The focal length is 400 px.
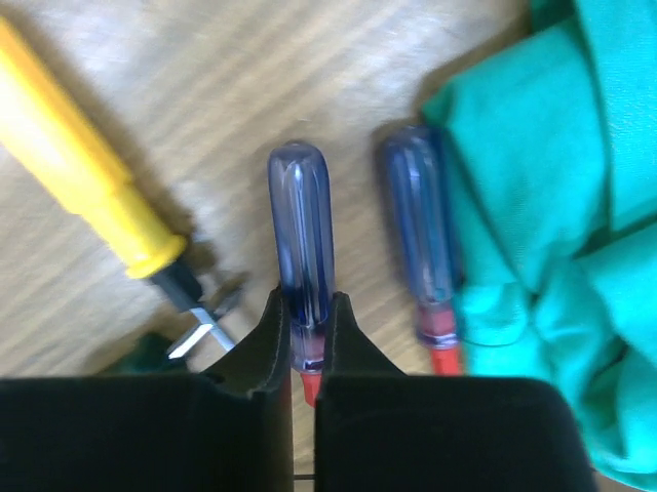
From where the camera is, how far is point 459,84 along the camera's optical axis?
4.27 inches

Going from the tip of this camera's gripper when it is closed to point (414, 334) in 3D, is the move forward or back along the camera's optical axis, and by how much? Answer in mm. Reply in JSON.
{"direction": "forward", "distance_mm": 21}

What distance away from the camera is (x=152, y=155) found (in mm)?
125

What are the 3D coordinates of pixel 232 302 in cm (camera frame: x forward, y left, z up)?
(14.9, 3.6, -2.0)

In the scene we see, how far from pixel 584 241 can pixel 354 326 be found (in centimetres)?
7.2

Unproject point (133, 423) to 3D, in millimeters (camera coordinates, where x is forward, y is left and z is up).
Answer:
(32, 16, -14)

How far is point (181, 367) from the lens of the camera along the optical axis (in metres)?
0.149

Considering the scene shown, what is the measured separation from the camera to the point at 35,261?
137 millimetres

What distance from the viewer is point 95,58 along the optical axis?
0.111 meters

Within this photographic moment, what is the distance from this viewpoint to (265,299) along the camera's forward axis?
0.154m

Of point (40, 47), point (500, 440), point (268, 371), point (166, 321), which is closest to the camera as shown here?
point (500, 440)

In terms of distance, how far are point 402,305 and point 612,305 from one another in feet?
0.239

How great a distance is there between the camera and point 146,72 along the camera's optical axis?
0.114 meters

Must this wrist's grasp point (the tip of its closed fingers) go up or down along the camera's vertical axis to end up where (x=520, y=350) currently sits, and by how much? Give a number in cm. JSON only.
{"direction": "down", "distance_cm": 2.1}

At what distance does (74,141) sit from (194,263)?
0.054 metres

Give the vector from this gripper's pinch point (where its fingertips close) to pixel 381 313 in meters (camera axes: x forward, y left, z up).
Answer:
(0.014, -0.026, -0.007)

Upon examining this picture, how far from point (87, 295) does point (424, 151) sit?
0.418 ft

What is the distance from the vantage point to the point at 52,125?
0.340 feet

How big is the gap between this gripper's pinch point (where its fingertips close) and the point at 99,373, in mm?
90

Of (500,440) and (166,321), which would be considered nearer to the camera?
(500,440)

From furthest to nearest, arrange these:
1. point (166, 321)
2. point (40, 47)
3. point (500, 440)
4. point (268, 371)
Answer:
point (166, 321) > point (40, 47) > point (268, 371) > point (500, 440)

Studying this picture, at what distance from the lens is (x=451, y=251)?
0.137 meters

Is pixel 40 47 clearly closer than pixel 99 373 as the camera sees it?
Yes

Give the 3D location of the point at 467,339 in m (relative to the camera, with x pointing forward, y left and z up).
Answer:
(0.160, -0.054, -0.037)

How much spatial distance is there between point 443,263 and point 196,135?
90 millimetres
